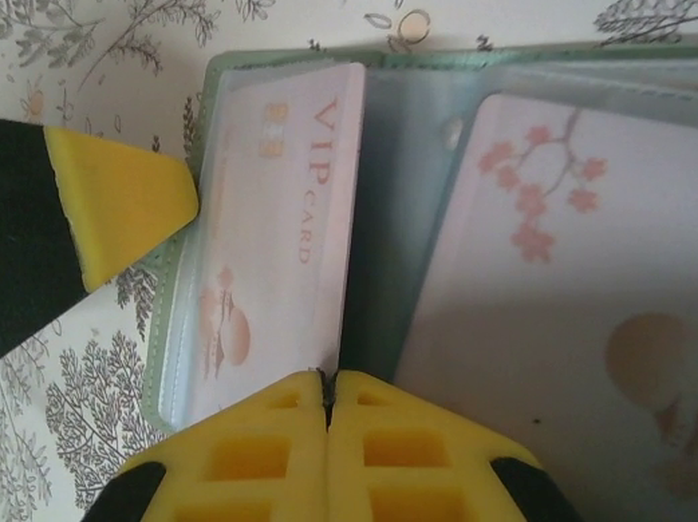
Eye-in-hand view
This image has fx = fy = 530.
end effector lateral offset to the blossom-printed card at (579, 324)	Right 4.1 centimeters.
